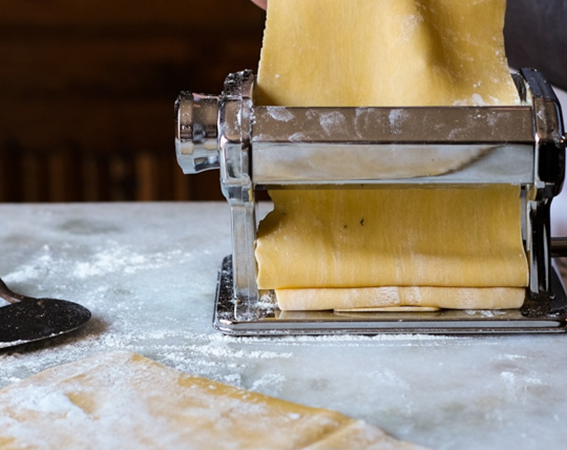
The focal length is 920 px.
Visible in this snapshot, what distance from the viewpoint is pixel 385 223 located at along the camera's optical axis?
0.67m

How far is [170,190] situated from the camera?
2.20 metres

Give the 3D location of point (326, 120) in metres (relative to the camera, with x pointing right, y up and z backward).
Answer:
(0.03, 0.07, -0.60)

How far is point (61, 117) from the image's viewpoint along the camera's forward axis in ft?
7.03

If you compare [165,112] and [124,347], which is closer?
[124,347]

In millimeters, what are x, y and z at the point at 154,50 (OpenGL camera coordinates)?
(-296, 402, -2105)

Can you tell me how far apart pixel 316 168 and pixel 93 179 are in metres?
1.63

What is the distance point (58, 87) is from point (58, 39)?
11cm

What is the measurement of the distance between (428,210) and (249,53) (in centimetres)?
152

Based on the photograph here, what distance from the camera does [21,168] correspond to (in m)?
2.15

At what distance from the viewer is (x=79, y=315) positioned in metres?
0.65

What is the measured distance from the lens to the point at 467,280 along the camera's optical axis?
2.12 feet

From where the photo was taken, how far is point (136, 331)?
654mm

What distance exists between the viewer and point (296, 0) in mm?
656

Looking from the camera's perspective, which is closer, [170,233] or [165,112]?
[170,233]

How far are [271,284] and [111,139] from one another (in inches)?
62.5

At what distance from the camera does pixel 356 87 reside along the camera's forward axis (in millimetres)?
663

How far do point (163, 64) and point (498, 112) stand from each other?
160 cm

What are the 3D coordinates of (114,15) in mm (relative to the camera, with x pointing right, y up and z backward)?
(-377, 469, -2048)

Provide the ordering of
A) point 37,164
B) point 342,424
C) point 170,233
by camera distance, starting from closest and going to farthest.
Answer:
point 342,424 < point 170,233 < point 37,164

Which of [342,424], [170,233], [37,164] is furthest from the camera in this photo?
[37,164]

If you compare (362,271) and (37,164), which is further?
(37,164)

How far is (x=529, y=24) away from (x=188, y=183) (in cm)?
135
